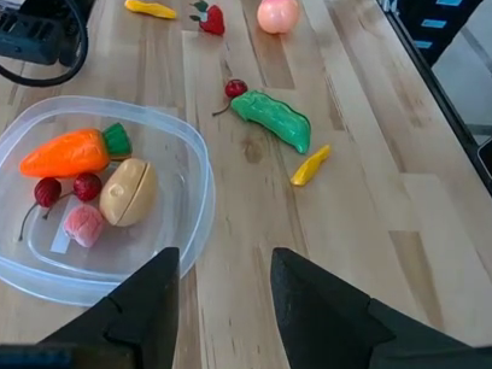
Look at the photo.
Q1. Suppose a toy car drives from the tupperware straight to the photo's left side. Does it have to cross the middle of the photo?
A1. no

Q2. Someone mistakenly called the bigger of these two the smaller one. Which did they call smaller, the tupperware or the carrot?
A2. the tupperware

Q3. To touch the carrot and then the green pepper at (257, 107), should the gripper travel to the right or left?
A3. right

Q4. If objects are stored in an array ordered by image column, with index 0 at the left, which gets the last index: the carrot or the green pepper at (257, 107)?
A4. the green pepper

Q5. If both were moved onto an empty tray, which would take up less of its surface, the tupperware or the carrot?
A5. the carrot

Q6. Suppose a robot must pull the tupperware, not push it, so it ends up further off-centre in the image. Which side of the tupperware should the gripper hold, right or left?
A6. left

